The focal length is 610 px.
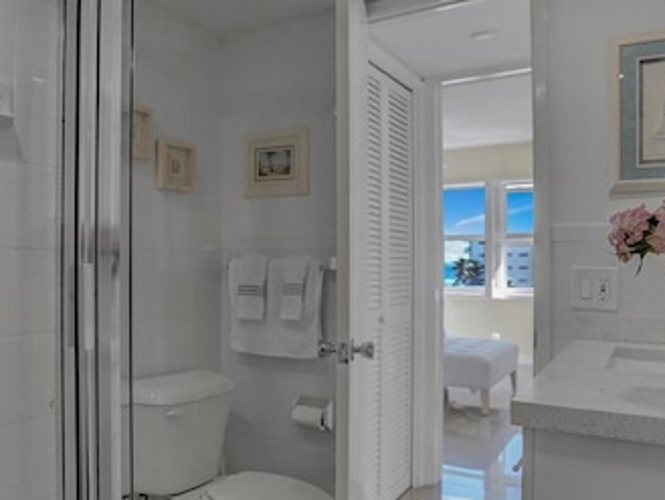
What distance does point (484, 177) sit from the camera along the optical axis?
667 centimetres

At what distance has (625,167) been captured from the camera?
6.83ft

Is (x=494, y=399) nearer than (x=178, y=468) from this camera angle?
No

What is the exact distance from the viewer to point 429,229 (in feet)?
11.2

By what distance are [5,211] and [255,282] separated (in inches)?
46.1

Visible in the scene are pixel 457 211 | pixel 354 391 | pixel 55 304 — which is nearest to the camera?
pixel 55 304

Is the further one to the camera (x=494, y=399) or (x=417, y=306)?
(x=494, y=399)

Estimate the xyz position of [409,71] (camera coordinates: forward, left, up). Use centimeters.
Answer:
(326, -38, 91)

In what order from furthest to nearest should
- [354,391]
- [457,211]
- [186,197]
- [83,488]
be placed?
[457,211], [186,197], [354,391], [83,488]

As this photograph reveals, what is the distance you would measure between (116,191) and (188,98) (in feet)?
4.63

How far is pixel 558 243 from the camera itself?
2149 mm

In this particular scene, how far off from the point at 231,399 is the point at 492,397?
3.85 m

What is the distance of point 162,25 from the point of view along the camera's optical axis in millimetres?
2211

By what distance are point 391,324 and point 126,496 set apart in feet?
6.23

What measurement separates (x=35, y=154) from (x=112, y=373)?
0.53 m

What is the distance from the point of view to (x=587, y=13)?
7.08ft

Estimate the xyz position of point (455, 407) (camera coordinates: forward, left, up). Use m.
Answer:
(5.21, -1.01, -1.34)

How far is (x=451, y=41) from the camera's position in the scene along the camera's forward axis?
9.62 ft

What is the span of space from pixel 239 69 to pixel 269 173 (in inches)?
17.4

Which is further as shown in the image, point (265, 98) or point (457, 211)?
point (457, 211)

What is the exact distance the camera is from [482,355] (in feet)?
15.5

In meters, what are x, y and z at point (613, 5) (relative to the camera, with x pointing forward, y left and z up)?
(2.13, -0.89, 0.78)

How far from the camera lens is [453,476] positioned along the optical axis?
3.52 m
